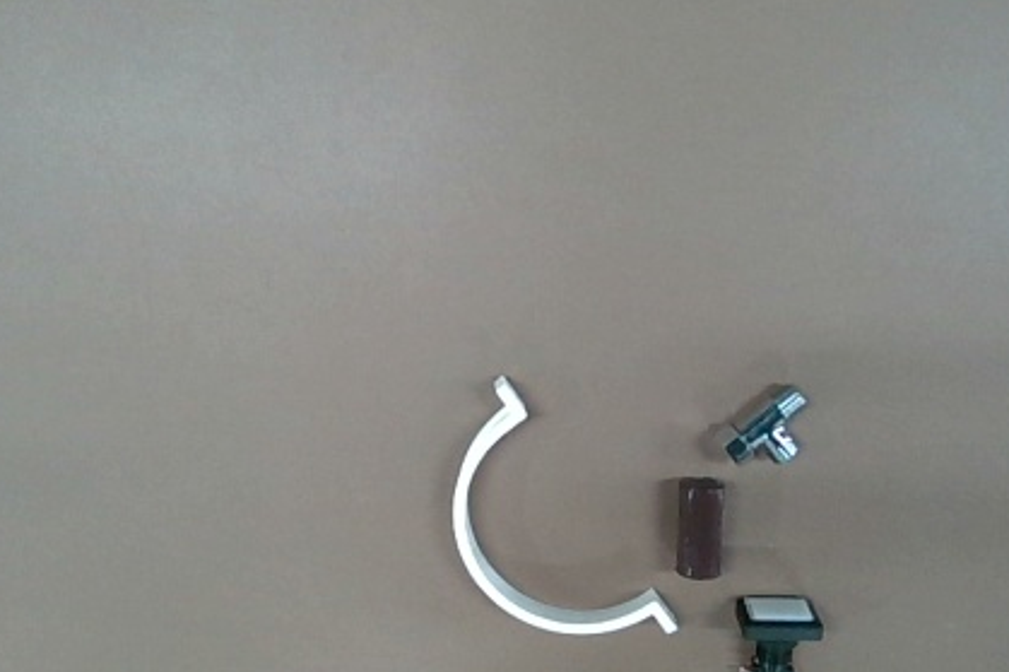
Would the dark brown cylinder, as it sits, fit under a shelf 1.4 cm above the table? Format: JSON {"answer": false}
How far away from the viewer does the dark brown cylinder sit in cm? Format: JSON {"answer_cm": 59}
